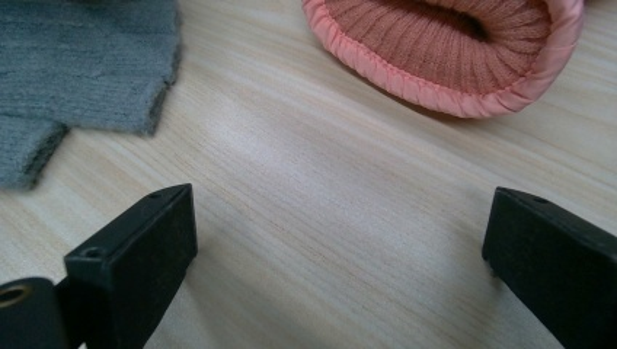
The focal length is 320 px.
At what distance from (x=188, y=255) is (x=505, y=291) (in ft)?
0.30

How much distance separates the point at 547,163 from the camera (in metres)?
0.11

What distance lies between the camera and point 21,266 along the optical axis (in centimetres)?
9.9

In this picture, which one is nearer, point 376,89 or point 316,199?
point 316,199

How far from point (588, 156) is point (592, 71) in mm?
45

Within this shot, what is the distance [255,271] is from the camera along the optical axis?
9.8 centimetres

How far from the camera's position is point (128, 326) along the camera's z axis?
2.25 inches

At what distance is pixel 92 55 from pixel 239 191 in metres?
0.09

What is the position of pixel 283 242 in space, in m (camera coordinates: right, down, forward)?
(-0.008, 0.021, 0.102)

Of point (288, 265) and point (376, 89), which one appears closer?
point (288, 265)

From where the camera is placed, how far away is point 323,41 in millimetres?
129

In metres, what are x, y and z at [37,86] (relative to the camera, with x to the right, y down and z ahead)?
(-0.107, -0.035, 0.124)

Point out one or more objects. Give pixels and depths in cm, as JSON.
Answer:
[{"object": "ribbed pink cuff", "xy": [443, 44], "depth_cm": 10.7}]

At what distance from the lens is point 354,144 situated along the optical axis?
0.12 meters

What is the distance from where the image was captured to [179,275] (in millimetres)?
76

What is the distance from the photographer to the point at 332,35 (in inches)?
4.95

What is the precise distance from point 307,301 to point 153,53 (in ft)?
0.40

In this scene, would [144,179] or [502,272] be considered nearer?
[502,272]
